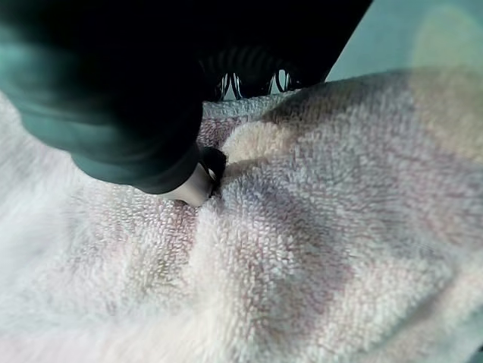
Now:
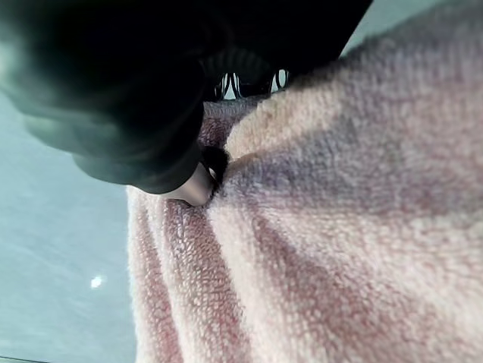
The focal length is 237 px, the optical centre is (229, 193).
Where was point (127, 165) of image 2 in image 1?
on the gripper
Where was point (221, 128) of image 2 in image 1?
moved
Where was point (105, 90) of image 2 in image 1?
on the gripper
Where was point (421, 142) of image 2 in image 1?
moved
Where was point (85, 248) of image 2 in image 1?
out of view
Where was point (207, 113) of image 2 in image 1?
on the gripper
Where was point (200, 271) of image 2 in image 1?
moved
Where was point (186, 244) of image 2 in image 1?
moved
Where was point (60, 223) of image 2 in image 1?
out of view
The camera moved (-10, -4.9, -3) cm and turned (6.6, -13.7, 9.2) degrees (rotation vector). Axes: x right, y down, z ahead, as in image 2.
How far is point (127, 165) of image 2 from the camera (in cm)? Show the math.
Same point in image 1: it moves with the camera, so can't triangulate
Depth by eye ≈ 7.2 cm
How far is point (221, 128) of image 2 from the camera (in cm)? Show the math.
Same point in image 1: it moved, so can't triangulate
Depth by eye ≈ 10.1 cm
